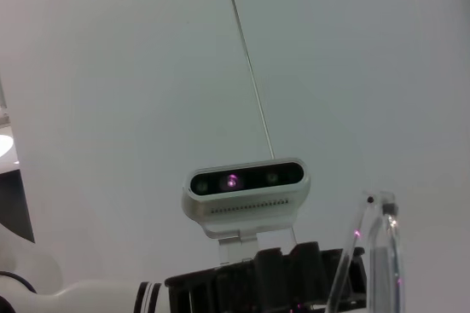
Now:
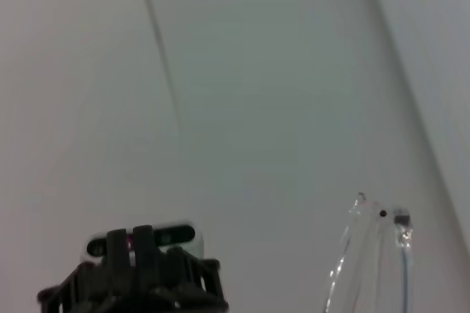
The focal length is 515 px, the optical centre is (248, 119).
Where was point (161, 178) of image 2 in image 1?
[239, 126]
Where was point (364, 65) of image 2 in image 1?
[449, 11]
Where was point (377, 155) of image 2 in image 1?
[458, 106]
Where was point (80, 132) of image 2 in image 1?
[163, 81]
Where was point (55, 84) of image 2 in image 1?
[139, 34]
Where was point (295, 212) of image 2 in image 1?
[370, 162]
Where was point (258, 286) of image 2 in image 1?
[333, 231]
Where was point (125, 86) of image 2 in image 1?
[205, 36]
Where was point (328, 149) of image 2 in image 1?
[407, 99]
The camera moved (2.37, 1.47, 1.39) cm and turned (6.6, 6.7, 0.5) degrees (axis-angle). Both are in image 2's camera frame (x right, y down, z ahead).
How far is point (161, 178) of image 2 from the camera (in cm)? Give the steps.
In image 1: (239, 126)
Lens distortion: small
Without the rotation = (239, 126) rotated by (-6.6, -6.7, -0.5) degrees = (178, 186)
Shift in x = 178 - 161 = 17 px
Pixels from centre = 178 - 248 = -70 px
Depth = (focal length × move right - pixels from centre × move ahead) / shift = (515 × 2.37 - (-70) × 1.39) / 17 = (1220.55 - (-97.3)) / 17 = 1317.85 / 17 = 77.5 cm
